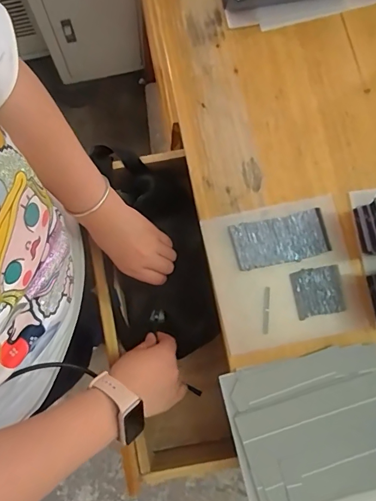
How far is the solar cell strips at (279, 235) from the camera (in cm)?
48.1
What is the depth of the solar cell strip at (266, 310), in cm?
46.8
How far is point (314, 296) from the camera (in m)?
0.47
